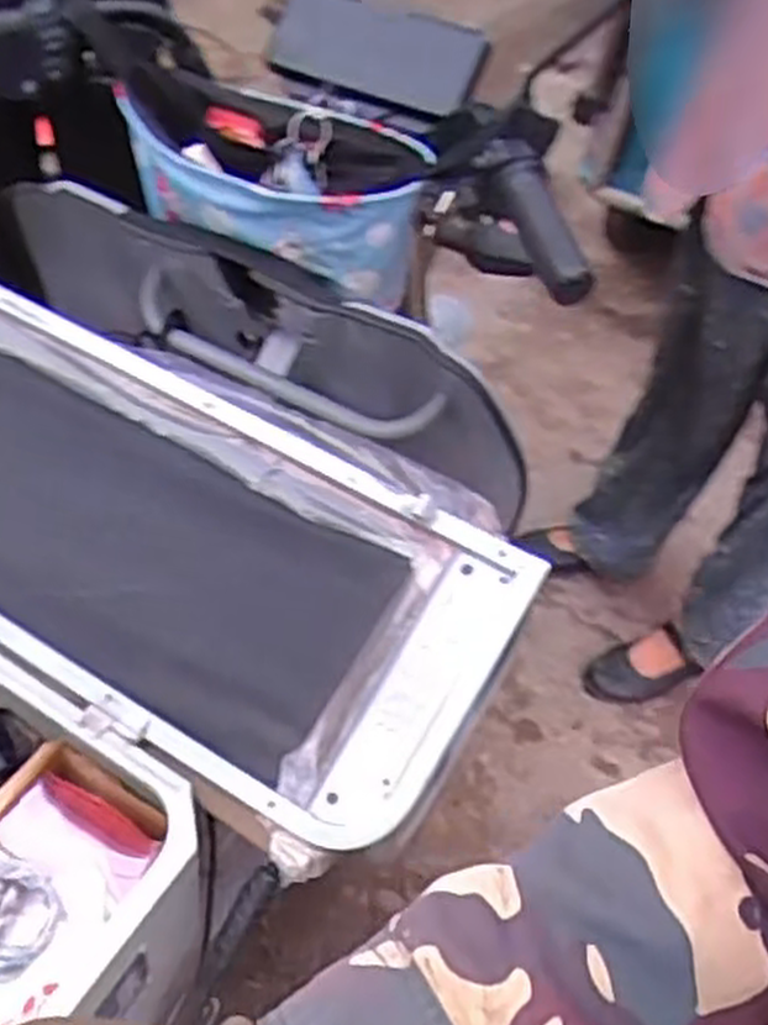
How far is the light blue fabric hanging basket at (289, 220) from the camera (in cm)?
96.1
